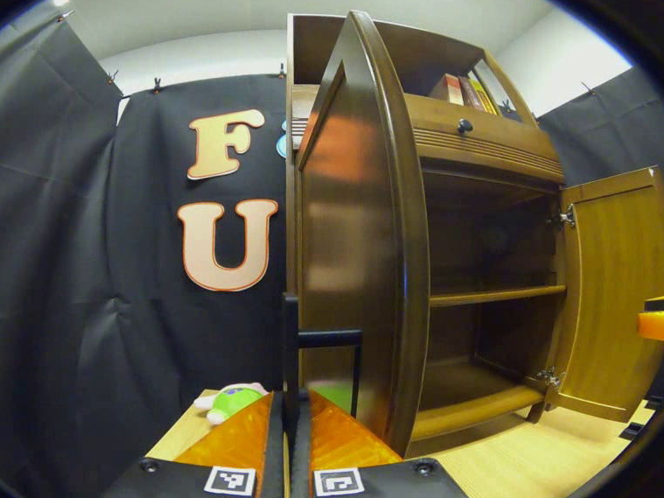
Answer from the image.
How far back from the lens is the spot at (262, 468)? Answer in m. 0.057 meters
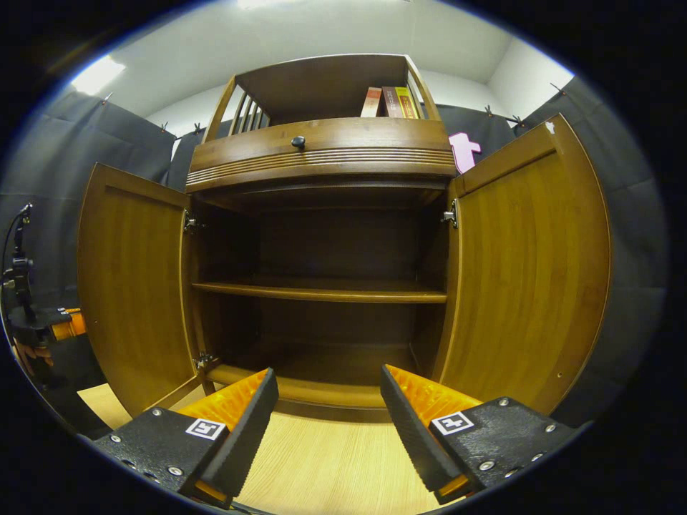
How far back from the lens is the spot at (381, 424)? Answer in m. 0.422 meters
